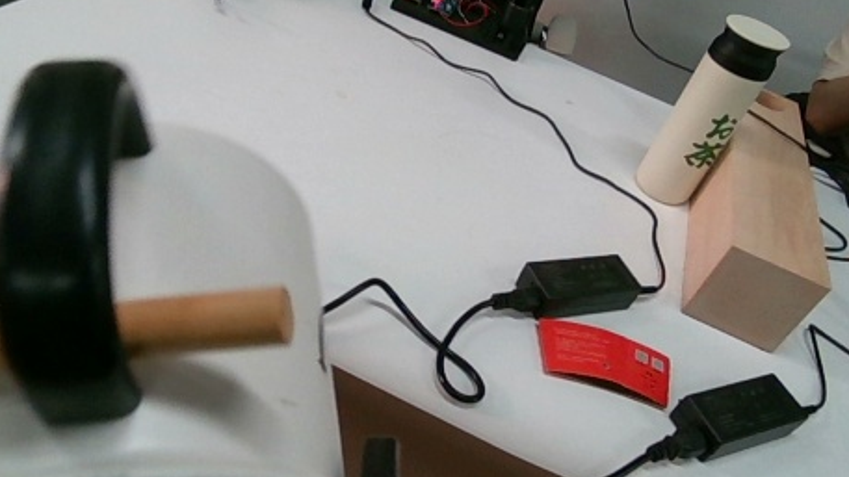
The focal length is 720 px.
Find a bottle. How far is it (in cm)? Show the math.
Pixel: (738, 64)
Endpoints: (655, 197), (763, 24)
Size in pixels = sqrt((763 - 655)^2 + (197 - 24)^2) = 204 px
Physical size: about 21.5 cm
Distance from the camera = focal length * physical size / size in pixels = 720 * 21.5 / 204 = 75.9 cm
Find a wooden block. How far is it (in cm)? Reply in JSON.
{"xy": [758, 275], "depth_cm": 64.2}
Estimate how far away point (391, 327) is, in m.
0.579
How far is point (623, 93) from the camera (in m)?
1.030
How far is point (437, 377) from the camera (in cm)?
55.4
